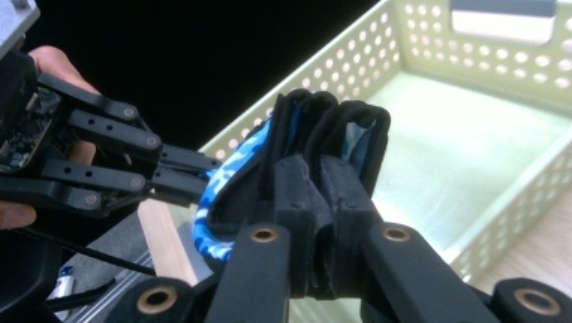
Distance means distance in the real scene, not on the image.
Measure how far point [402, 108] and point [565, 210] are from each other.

157 mm

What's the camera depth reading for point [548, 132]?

245 mm

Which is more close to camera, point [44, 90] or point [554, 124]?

point [44, 90]

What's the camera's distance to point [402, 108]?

328 mm

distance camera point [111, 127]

183 mm

